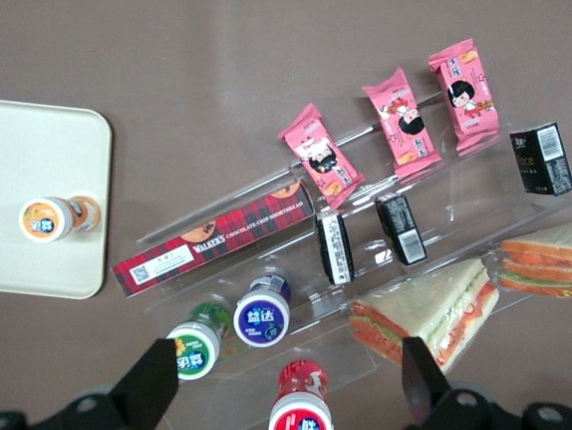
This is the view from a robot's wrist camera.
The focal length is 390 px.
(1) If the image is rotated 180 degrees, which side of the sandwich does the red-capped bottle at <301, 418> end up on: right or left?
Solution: right
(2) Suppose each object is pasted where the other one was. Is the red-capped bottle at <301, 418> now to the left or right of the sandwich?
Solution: right
